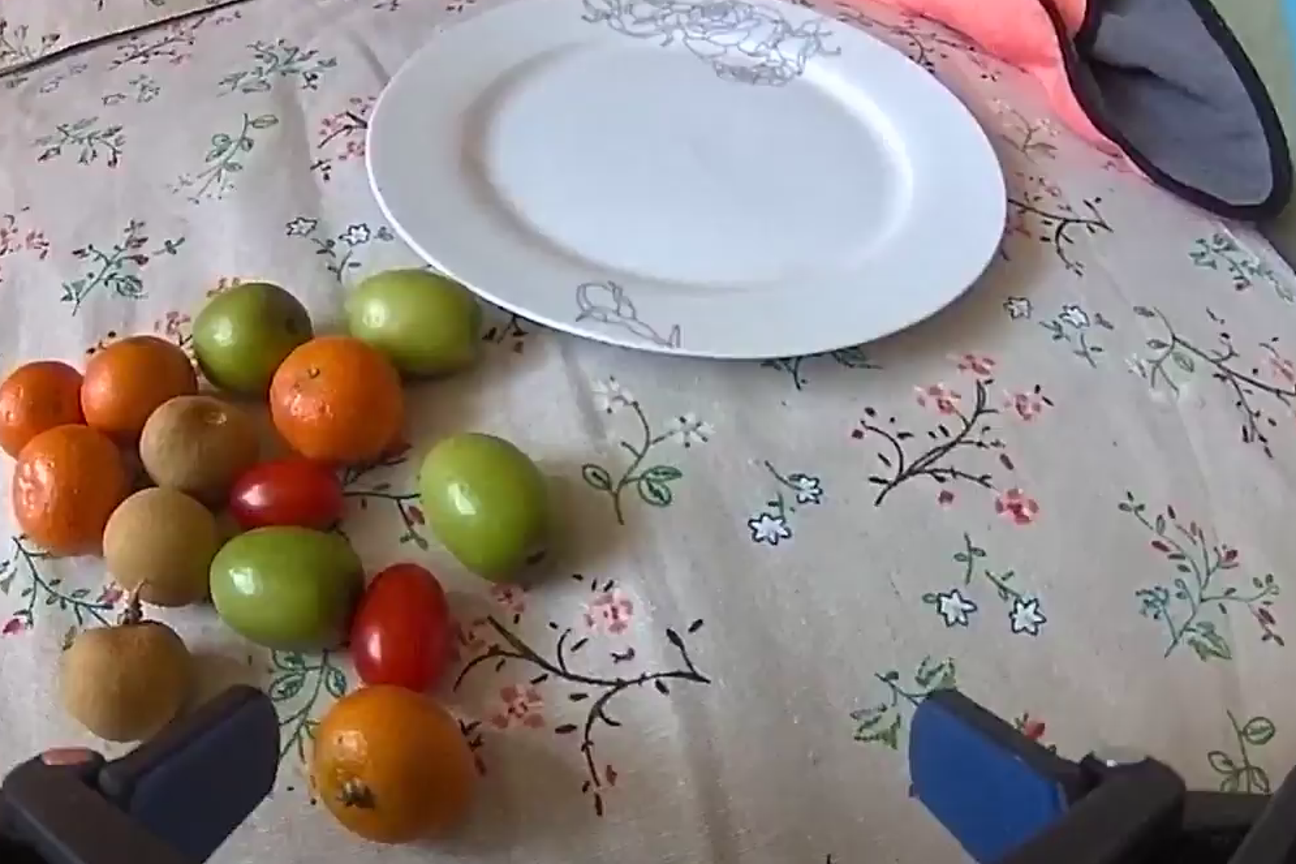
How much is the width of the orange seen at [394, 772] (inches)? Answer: It's about 1.3 inches across.
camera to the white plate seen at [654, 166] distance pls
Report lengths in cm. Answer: It's about 30.0 centimetres away.
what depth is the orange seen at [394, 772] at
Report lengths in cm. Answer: The camera is 17.0 centimetres from the orange seen at [394, 772].
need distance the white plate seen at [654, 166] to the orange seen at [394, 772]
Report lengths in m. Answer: It's about 0.208 metres.
